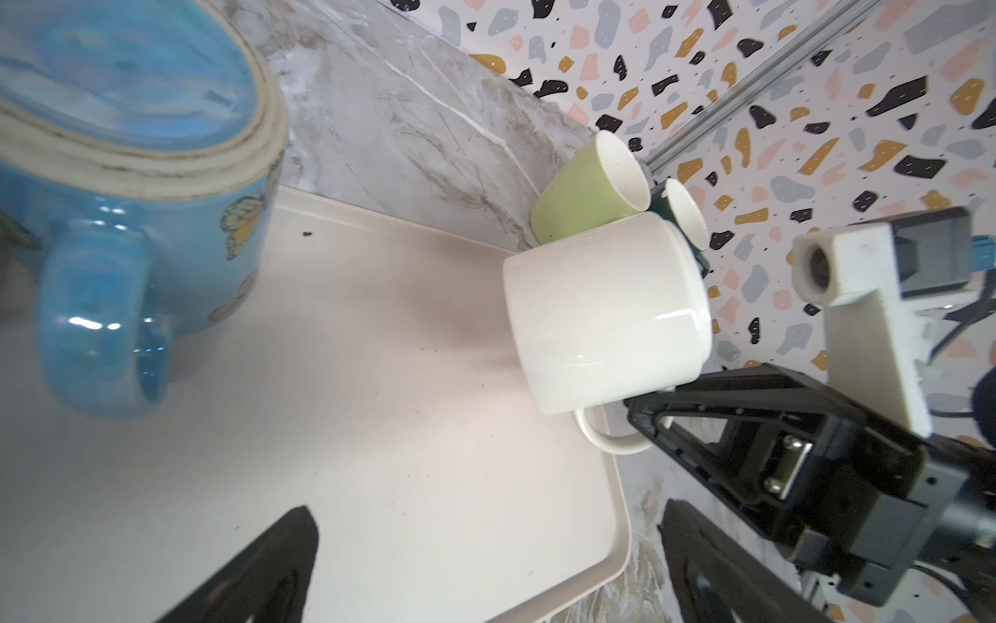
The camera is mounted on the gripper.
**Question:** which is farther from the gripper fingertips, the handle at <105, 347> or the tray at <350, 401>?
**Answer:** The tray.

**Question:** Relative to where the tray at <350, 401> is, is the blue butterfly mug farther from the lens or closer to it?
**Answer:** Closer.

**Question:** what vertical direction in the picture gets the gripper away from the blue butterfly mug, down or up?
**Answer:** Down.

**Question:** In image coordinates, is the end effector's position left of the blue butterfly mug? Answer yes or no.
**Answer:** No.

